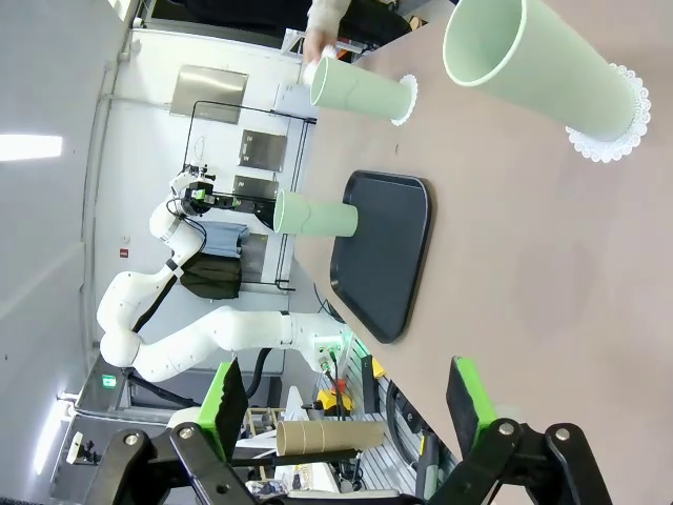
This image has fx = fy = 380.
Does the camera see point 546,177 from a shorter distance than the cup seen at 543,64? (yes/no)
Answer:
No.
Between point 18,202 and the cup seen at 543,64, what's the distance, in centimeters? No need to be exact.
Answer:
299 cm.
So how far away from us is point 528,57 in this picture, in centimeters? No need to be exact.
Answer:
18 cm.
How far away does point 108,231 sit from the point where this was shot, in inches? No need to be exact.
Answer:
148 in.
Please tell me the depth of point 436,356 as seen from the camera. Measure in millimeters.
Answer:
482 mm.
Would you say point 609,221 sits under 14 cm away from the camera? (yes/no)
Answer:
No.
